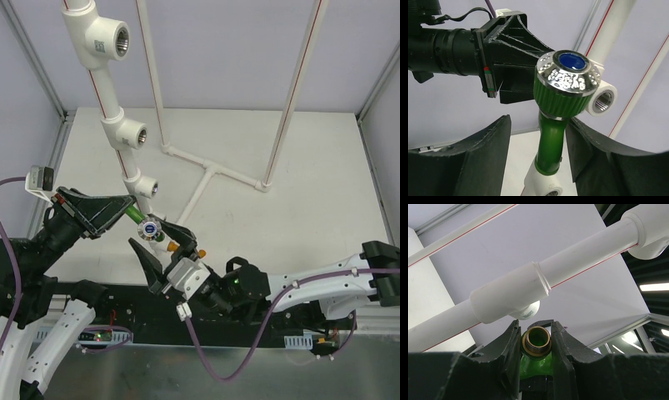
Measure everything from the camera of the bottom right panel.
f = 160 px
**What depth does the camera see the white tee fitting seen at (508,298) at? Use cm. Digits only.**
12.1

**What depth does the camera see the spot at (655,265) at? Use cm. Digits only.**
214.6

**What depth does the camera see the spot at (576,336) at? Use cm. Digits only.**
84.8

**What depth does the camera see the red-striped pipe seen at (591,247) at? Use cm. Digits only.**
11.9

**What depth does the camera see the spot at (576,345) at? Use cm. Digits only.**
8.5

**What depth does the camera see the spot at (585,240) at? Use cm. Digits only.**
12.3

